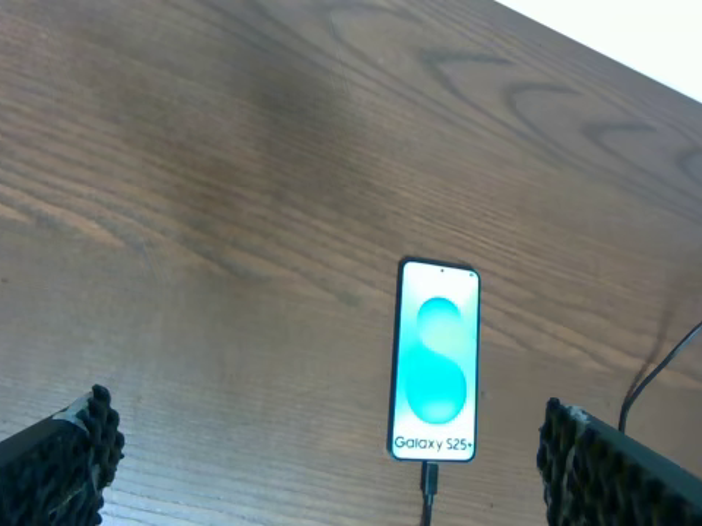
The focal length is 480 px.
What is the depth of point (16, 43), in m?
0.332
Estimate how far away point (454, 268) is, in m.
0.410
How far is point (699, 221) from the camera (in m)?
0.536
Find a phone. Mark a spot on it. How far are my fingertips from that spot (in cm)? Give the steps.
Where the fingertips would meet: pixel (328, 431), depth ≈ 9.5 cm
Phone: pixel (435, 371), depth ≈ 38.4 cm
Ahead = object depth - fingertip depth = 38.4 - 9.5 = 28.9 cm
Right of the fingertips ≈ 8.3 cm
Down from the fingertips ≈ 5.4 cm
Distance = √(ahead² + right² + down²) = √(28.9² + 8.3² + 5.4²) = 30.5 cm
